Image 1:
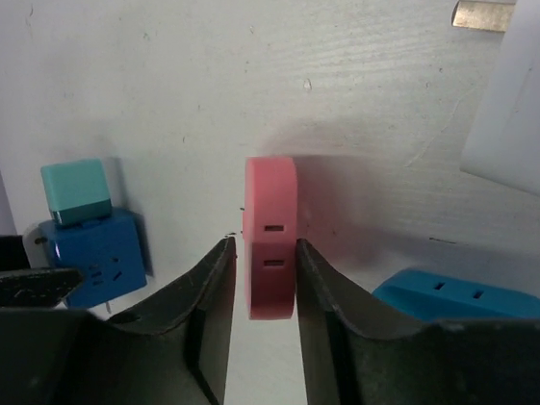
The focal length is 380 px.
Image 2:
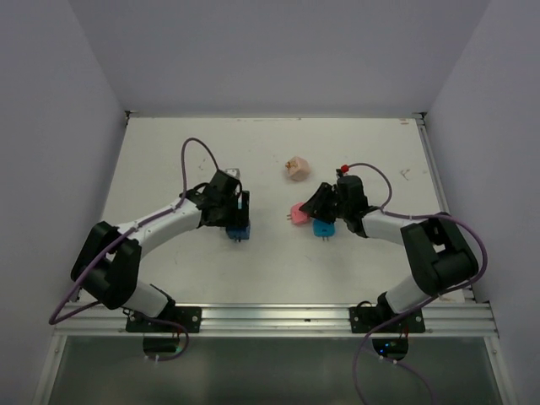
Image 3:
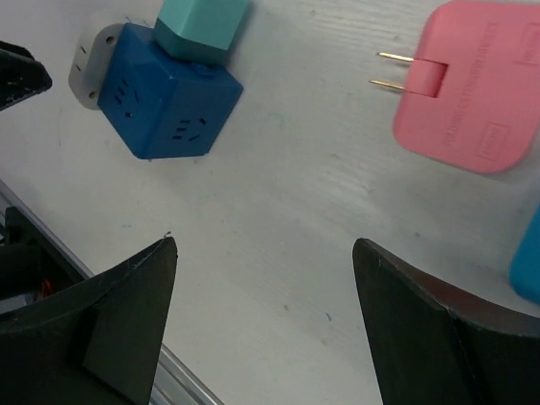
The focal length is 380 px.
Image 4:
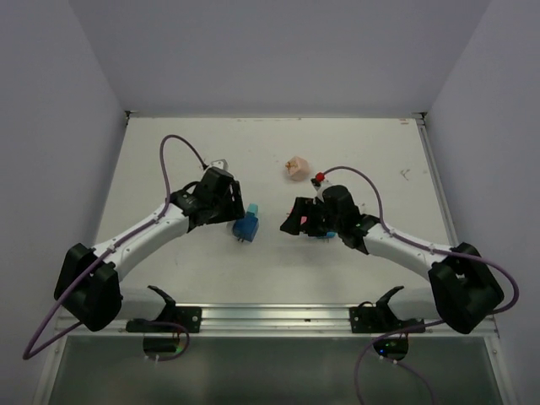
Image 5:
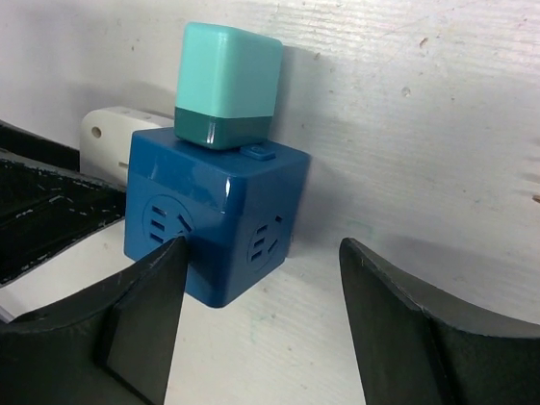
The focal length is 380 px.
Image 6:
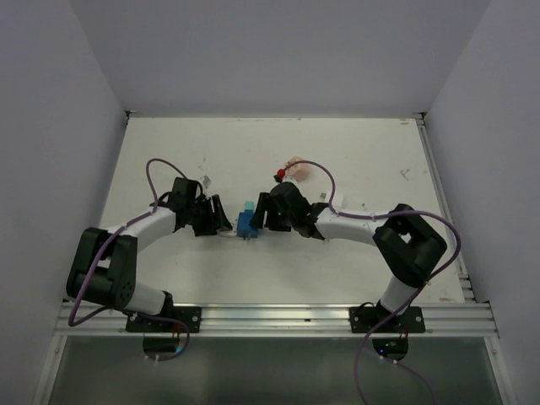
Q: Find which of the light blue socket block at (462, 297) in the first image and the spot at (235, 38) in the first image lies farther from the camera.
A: the spot at (235, 38) in the first image
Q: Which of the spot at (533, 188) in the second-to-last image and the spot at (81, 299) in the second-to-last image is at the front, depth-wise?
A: the spot at (81, 299) in the second-to-last image
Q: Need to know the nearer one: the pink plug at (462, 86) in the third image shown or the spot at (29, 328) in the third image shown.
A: the spot at (29, 328) in the third image shown
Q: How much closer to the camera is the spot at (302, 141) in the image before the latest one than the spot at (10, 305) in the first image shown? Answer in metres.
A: 0.059 m
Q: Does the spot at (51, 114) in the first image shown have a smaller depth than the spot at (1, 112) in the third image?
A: yes
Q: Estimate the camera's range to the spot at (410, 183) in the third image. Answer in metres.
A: 0.191 m
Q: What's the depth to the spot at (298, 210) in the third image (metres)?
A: 0.233 m
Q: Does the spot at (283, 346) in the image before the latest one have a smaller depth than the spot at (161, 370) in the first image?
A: no
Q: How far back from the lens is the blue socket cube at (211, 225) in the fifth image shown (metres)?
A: 0.140 m
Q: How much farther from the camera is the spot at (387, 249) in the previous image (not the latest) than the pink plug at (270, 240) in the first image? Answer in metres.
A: 0.030 m
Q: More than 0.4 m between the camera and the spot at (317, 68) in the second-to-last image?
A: no
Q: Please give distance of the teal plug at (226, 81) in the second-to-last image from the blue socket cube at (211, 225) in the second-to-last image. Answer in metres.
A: 0.053 m
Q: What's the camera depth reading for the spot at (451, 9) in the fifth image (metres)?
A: 0.136 m
